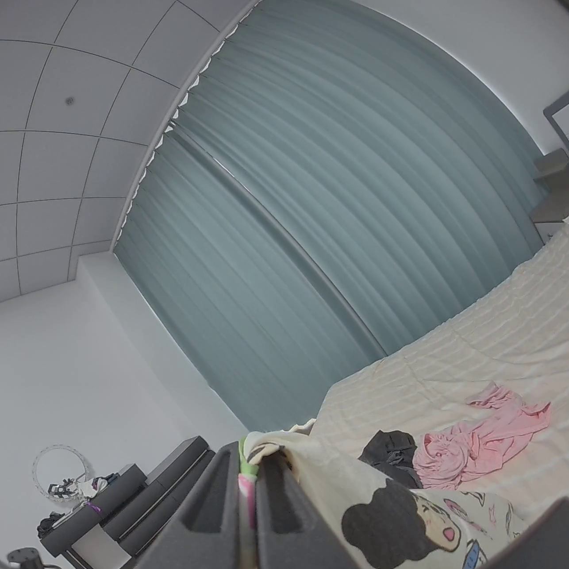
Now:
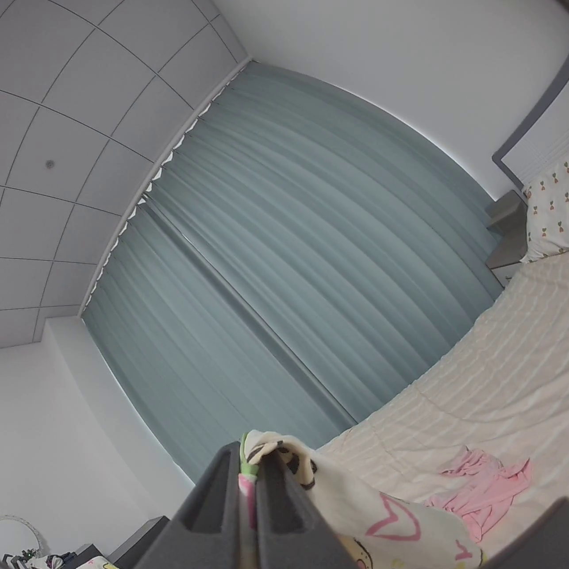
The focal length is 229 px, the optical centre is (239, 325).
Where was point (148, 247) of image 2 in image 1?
[179, 175]
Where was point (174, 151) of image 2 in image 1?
[201, 74]
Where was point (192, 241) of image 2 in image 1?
[226, 167]
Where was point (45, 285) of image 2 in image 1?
[75, 223]
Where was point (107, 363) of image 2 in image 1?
[142, 295]
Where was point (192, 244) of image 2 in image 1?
[226, 170]
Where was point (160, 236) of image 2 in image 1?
[191, 163]
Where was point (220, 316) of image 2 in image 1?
[257, 243]
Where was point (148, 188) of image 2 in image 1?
[175, 114]
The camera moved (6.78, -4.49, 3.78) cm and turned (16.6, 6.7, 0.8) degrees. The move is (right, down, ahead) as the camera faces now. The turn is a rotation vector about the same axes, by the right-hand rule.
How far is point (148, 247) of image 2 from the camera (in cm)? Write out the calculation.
Match in image 1: (179, 175)
Lens distortion: too large to triangulate
Depth by eye ≈ 192.8 cm
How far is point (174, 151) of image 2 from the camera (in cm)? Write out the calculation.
Match in image 1: (201, 74)
Lens distortion: too large to triangulate
Depth by eye ≈ 172.6 cm
